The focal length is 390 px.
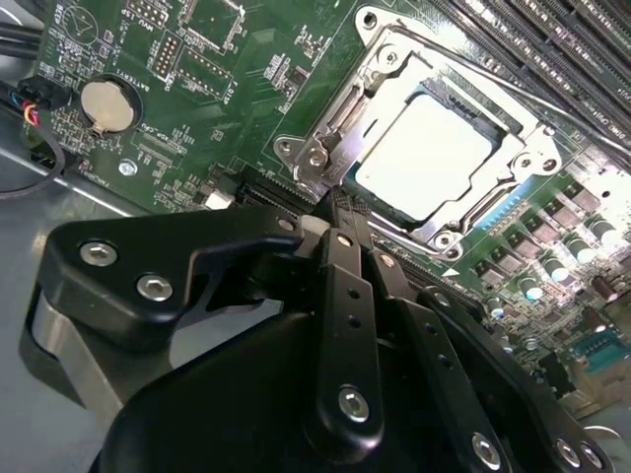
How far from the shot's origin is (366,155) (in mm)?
155

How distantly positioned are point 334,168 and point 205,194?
0.060 meters

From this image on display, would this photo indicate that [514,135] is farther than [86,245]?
Yes

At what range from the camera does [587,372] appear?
0.708 feet

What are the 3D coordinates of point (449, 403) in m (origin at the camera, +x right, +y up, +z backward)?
(0.025, -0.031, -0.071)

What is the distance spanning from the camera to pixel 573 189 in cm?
16.4

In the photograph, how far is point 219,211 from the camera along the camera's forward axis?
101mm

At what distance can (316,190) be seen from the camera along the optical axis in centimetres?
16.8

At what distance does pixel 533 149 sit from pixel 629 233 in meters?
0.070

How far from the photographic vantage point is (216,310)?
0.331 ft

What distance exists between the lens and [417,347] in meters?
0.085

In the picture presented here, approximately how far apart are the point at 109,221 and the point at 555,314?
217 millimetres

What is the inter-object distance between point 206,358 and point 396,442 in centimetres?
3.6

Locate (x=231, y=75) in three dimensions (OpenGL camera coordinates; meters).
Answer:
(-0.031, 0.060, -0.146)

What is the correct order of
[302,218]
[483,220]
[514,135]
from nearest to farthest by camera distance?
[302,218] → [514,135] → [483,220]

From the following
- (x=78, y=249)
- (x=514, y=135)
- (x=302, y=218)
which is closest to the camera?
(x=78, y=249)

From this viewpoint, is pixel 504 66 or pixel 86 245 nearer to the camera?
pixel 86 245

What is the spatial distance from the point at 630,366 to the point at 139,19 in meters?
0.277

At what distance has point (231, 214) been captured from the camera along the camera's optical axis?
0.102 m

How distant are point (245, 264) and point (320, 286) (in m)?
0.023

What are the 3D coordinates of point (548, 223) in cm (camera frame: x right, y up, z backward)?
(10.5, 0.5, -17.3)

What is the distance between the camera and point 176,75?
0.147 metres

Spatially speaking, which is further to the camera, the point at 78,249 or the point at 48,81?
the point at 48,81
